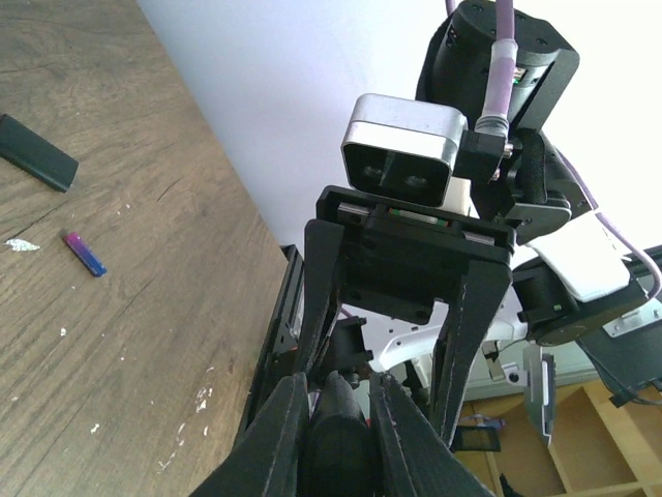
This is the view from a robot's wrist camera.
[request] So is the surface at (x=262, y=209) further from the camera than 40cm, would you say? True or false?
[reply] True
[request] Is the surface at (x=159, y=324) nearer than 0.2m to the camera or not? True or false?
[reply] False
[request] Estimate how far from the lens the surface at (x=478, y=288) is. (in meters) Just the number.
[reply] 0.179
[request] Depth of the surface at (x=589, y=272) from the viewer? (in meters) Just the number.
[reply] 0.383
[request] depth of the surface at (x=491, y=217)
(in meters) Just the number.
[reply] 0.275
